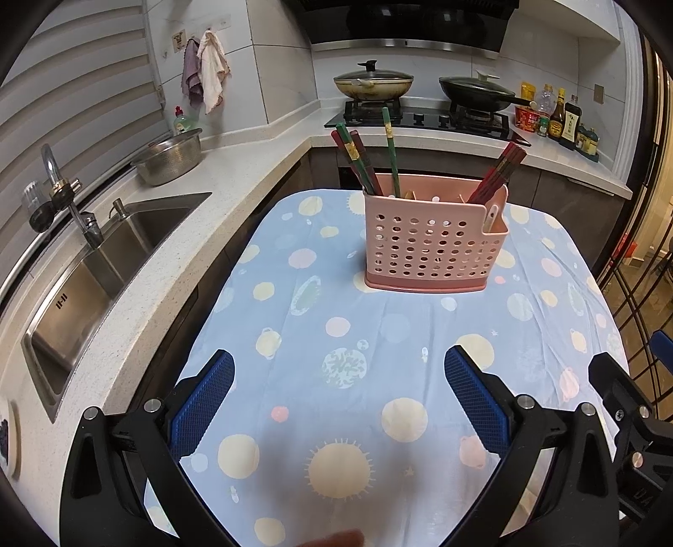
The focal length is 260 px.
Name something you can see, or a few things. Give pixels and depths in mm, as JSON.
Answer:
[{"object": "pink basket", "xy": [435, 243], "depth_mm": 283}, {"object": "spotted cloth", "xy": [345, 336], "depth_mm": 307}]

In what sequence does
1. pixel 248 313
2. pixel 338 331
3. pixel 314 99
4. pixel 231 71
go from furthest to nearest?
pixel 314 99
pixel 231 71
pixel 248 313
pixel 338 331

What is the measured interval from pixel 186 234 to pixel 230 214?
0.293 ft

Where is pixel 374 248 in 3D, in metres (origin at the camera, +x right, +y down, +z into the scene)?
(0.046, -0.029, 0.312)

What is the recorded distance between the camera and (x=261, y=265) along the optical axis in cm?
40.8

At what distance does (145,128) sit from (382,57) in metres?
1.082

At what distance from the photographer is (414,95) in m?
1.006

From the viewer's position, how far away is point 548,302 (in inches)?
11.76

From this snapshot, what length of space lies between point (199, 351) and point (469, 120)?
1.094m

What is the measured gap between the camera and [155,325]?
0.284 m

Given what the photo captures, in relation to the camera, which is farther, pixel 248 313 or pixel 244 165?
pixel 244 165

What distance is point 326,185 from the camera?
879 millimetres

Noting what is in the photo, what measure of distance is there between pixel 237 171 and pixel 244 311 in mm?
411

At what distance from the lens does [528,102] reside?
474mm

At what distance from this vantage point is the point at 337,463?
8.01 inches

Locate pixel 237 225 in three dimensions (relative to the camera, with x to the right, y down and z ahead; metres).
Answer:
(-0.188, -0.090, 0.456)

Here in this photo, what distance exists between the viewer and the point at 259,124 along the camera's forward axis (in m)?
0.742

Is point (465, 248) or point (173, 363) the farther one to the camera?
point (173, 363)
